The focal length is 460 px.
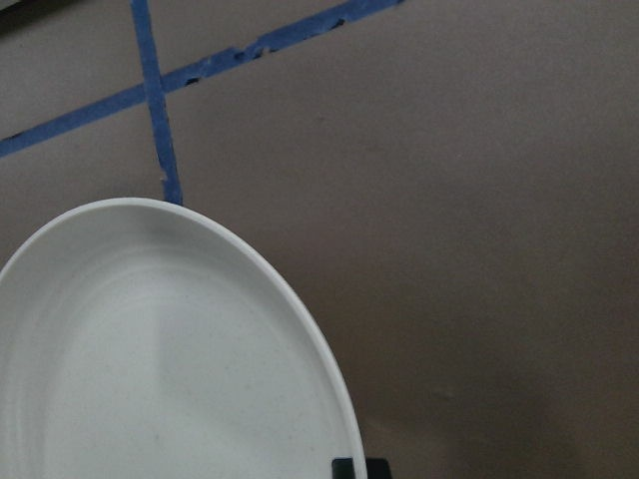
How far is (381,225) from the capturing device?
193mm

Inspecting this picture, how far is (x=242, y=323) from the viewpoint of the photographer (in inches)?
7.50

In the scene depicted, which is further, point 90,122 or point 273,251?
point 90,122

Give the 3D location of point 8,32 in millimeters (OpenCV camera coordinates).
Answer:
(-179, -118, 263)

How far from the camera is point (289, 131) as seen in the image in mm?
207

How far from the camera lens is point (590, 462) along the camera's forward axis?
6.53 inches

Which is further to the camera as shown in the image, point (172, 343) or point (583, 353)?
point (172, 343)

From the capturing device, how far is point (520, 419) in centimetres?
17.3

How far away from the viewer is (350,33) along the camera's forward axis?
0.655ft

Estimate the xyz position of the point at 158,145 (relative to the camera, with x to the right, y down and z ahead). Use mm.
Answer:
(-80, -46, 228)

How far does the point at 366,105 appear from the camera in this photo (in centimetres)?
19.6

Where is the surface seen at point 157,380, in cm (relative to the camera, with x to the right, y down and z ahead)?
(-7.2, 6.3, 20.4)

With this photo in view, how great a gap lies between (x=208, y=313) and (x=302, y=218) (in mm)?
57

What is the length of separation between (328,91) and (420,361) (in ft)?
0.396

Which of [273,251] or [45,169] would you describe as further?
[45,169]

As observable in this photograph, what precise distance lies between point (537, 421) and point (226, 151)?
17.2cm

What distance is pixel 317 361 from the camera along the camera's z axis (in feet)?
0.596

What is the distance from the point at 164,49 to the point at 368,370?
0.182 metres

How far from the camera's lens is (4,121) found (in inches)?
10.30

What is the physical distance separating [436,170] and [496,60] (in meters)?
0.048

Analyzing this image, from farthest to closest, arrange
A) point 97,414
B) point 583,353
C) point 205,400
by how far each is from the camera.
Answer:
point 97,414
point 205,400
point 583,353

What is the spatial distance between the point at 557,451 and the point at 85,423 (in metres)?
0.205

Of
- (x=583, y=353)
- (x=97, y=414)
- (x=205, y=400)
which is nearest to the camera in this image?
(x=583, y=353)
